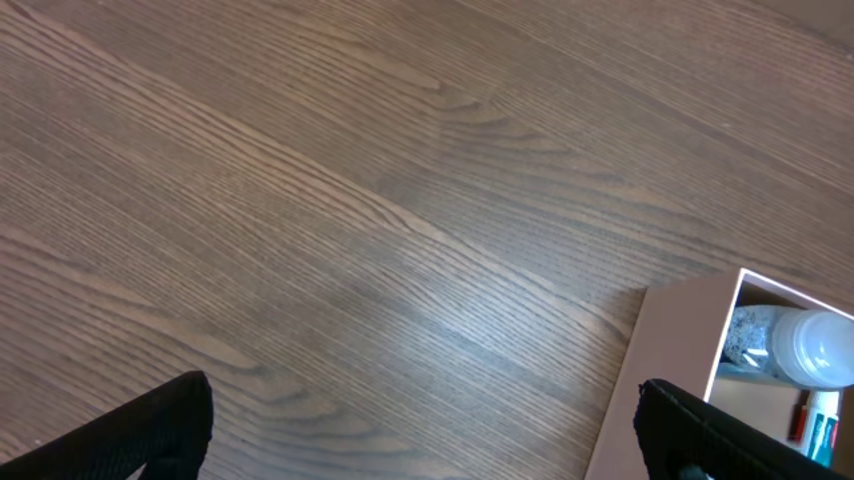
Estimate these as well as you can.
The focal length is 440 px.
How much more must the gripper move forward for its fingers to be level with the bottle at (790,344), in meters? 0.120 m
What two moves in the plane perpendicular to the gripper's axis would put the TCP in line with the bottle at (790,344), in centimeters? 20.3 cm to the right, 8.5 cm down
